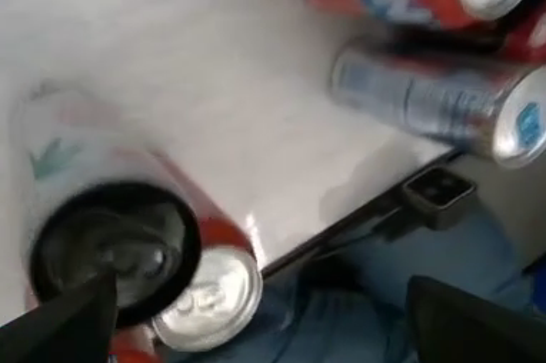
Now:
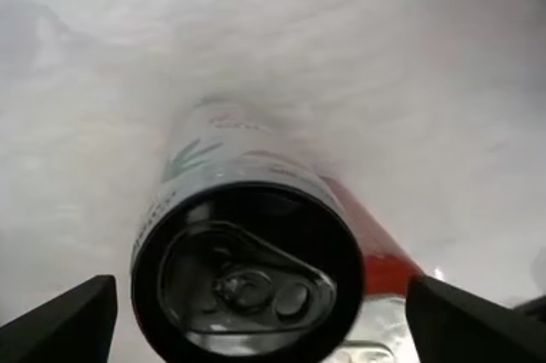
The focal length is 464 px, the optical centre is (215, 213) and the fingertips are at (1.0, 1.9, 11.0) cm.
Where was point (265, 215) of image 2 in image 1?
[129, 203]
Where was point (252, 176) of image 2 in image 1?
[118, 175]
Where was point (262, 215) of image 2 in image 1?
[127, 203]
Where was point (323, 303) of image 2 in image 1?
[173, 260]
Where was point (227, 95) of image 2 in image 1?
[65, 83]
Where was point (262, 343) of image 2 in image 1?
[133, 295]
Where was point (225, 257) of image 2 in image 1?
[102, 238]
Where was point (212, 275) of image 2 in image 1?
[93, 252]
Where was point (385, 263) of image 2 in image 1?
[211, 224]
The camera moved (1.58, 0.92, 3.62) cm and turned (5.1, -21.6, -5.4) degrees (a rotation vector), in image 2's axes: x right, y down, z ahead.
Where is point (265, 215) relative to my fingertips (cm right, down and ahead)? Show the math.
Match in image 1: (129, 203)
Lens distortion: small
Corrected for the turn = (129, 203) rotated by (-5.1, 21.6, 5.4) degrees = (305, 245)
Disparity in x = 305 - 265 = 40 px
Pixels from centre = 305 - 215 = 90 px
Depth = (focal length * move right - pixels from centre * move ahead) / disparity = (464 * 1.58 - 90 * 3.62) / 40 = (733.12 - 325.8) / 40 = 407.32 / 40 = 10.2 cm
Right of the camera = (x - centre x) * depth / focal length = (265 - 215) * 10.2 / 464 = 1.1 cm
Down from the camera = (y - centre y) * depth / focal length = (215 - 213) * 10.2 / 464 = 0.0 cm
Offset = (right, down, depth) - fingertips = (1.1, 0.0, 10.2) - (1.0, 1.9, 11.0) = (0.1, -1.9, -0.8) cm
Would the fingertips close on that exact spot? no
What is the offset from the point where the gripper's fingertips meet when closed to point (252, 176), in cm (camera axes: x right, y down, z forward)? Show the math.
Match in image 1: (118, 175)
Lens distortion: small
Corrected for the turn = (118, 175) rotated by (-5.1, 21.6, 5.4) degrees = (297, 216)
Disparity in x = 297 - 252 = 45 px
Pixels from centre = 297 - 215 = 82 px
Depth = (focal length * move right - pixels from centre * move ahead) / disparity = (464 * 1.58 - 82 * 3.62) / 45 = (733.12 - 296.84) / 45 = 436.28 / 45 = 9.7 cm
Right of the camera = (x - centre x) * depth / focal length = (252 - 215) * 9.7 / 464 = 0.8 cm
Down from the camera = (y - centre y) * depth / focal length = (176 - 213) * 9.7 / 464 = -0.8 cm
Offset = (right, down, depth) - fingertips = (0.8, -0.8, 9.7) - (1.0, 1.9, 11.0) = (-0.2, -2.7, -1.3) cm
Would the fingertips close on that exact spot? no
